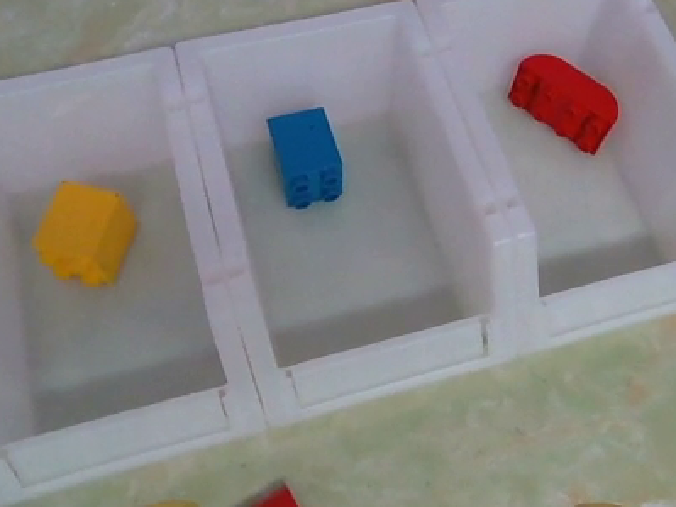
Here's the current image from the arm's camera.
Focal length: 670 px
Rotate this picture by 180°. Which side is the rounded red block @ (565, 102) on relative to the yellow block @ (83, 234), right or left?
Left.
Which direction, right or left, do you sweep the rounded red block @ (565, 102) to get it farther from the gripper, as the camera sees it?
Right.
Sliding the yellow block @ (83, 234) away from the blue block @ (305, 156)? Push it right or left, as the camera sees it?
Left.
